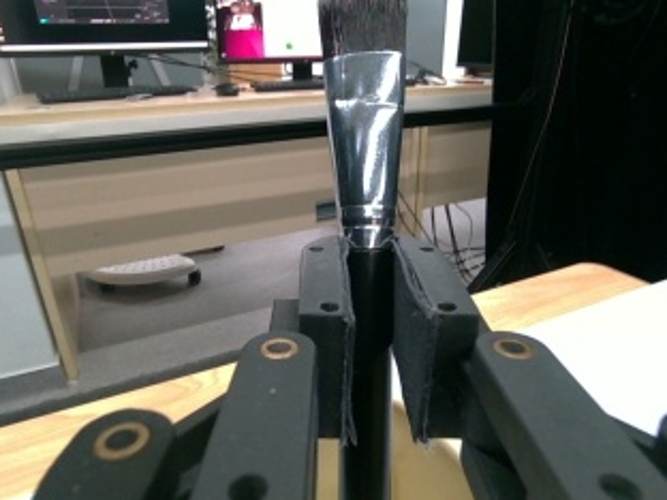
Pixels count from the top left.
(1) Work out how far the spot at pixel (323, 199) is from the camera's viewpoint.
[A] 228 cm
[B] 61 cm
[C] 94 cm
[D] 147 cm
Solution: [D] 147 cm
(2) Farther one, the brush located at (364, 131) or the spot at pixel (296, 161)?
[A] the spot at pixel (296, 161)
[B] the brush located at (364, 131)
Solution: [A] the spot at pixel (296, 161)
(3) Estimate depth: the spot at pixel (578, 246).
[A] 151 cm
[B] 87 cm
Solution: [A] 151 cm
(4) Give the 3D distance separating the spot at pixel (315, 197) and the brush located at (364, 131).
[A] 136 cm
[B] 88 cm
Solution: [A] 136 cm
(5) The spot at pixel (595, 268) is how far from the camera?
[A] 123 cm
[B] 58 cm
Solution: [B] 58 cm
(6) Could you estimate how far the spot at pixel (315, 197) is from the camera?
[A] 268 cm
[B] 145 cm
Solution: [B] 145 cm
